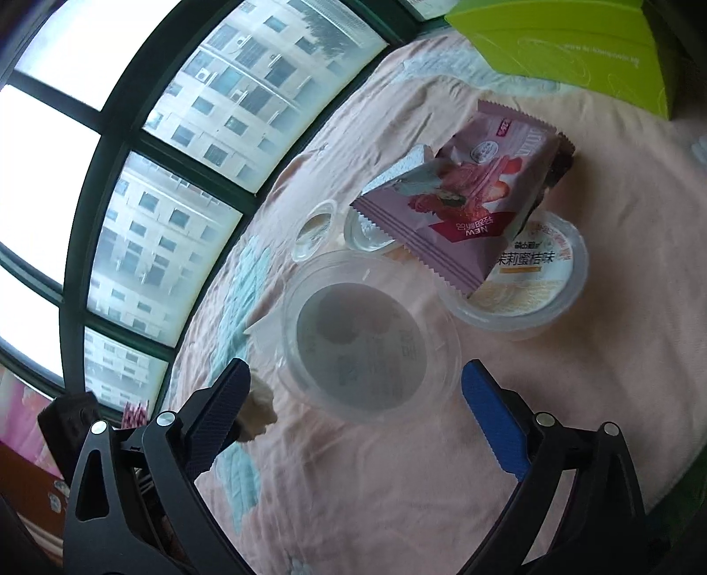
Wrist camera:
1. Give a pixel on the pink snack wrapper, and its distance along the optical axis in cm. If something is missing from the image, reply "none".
<460, 208>, 11.2 cm
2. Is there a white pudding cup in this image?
Yep.
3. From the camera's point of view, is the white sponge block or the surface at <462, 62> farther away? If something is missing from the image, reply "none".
none
